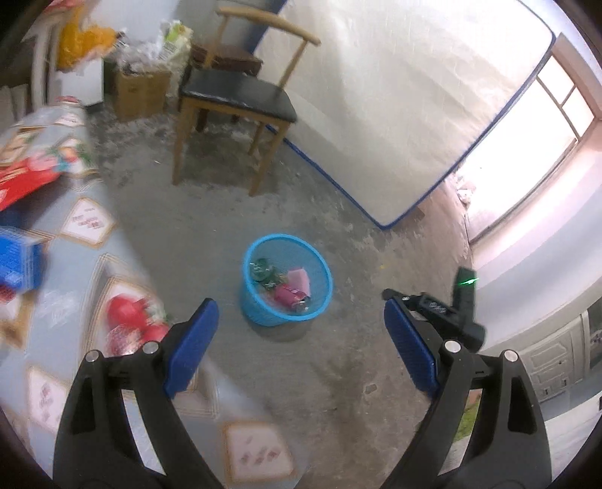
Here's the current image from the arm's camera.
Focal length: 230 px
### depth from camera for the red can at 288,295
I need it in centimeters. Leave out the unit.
63.7

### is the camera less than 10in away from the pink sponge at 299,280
Nope

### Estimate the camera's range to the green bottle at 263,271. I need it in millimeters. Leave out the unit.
644

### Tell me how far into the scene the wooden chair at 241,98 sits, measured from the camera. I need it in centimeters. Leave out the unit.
64.0

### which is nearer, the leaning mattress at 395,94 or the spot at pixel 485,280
leaning mattress at 395,94

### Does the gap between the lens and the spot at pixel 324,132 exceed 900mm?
Yep

